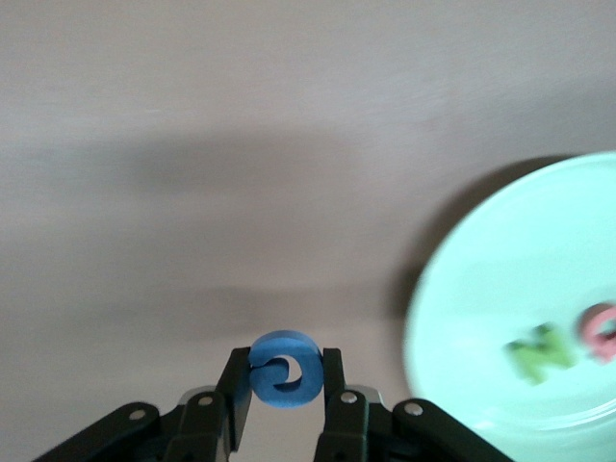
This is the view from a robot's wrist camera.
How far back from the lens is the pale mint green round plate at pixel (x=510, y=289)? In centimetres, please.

About 22.2cm.

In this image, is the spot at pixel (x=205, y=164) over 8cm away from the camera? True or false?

true

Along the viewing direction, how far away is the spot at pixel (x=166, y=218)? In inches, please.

Somewhere near 8.5in.

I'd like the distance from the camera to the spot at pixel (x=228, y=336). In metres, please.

Approximately 0.235m.

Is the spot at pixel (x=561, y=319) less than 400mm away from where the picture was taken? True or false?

true

